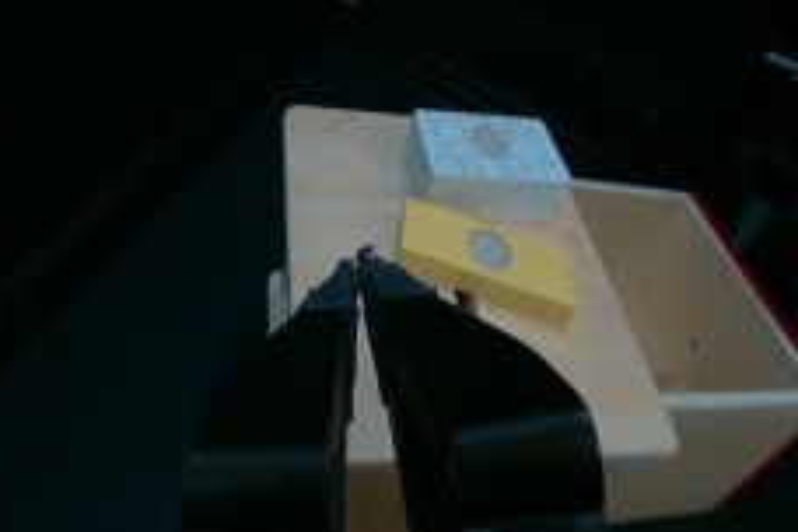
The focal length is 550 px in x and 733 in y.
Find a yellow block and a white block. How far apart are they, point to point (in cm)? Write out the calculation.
Yellow block: at (442, 246), depth ≈ 22.4 cm
White block: at (477, 166), depth ≈ 24.3 cm
Gap across the image ≈ 3.1 cm
Depth gap = 24.3 - 22.4 = 1.9 cm
Straight-line distance = √(gap across the image² + depth gap²) = √(3.1² + 1.9²) = 3.6 cm
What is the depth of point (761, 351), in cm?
27.8
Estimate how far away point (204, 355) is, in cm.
30.4
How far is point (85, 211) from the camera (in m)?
0.329
